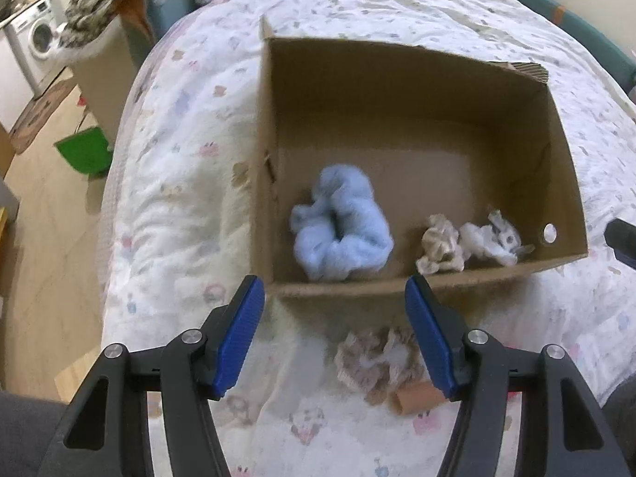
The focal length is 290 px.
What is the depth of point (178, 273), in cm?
22.2
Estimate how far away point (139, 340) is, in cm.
18.2
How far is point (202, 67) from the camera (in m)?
0.345
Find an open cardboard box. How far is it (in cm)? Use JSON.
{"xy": [565, 150], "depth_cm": 20.8}
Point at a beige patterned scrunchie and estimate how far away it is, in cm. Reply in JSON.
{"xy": [375, 360], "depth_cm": 19.7}
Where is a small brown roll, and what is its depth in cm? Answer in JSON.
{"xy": [419, 397], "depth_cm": 18.2}
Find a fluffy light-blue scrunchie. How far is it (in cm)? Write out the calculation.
Pixel: (340, 231)
Endpoints: (294, 236), (381, 210)
Size in pixels = sqrt((381 - 294)**2 + (236 - 210)**2) = 91 px
Actual size ~ 7.2 cm
Depth = focal length * actual size / size in pixels = 290 * 7.2 / 91 = 22.9 cm
